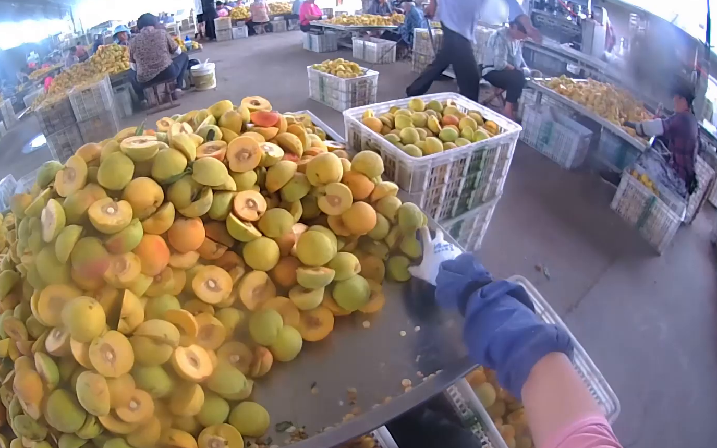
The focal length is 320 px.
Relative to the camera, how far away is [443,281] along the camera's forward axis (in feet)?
1.616

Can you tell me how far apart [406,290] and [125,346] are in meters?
0.528

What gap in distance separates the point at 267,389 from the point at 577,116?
2.508 meters

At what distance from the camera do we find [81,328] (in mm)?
271

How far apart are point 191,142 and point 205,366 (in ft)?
1.164

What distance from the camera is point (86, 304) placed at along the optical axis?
0.289m

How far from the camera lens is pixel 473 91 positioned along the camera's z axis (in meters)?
1.799

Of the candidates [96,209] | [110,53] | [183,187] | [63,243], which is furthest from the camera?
[110,53]

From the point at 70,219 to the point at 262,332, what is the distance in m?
0.349

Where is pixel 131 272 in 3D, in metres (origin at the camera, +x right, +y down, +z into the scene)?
(-0.314, 0.070, 0.363)

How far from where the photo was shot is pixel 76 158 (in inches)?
13.91

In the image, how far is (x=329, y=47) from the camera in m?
4.421

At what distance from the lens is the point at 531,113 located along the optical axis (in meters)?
2.070

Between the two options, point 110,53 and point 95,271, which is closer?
point 95,271

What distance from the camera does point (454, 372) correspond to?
470 mm

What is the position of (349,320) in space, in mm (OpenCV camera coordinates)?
(-13, 184, 593)

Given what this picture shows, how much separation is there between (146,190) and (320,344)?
398mm

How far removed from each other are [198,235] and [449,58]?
6.169 ft

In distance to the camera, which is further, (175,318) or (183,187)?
(183,187)

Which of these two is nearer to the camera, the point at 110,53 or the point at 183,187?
the point at 183,187

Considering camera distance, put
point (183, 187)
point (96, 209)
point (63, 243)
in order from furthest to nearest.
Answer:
point (183, 187) > point (96, 209) > point (63, 243)

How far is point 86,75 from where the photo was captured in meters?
2.220

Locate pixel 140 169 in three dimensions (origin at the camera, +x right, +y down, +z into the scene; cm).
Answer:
(-35.5, -9.1, 43.5)
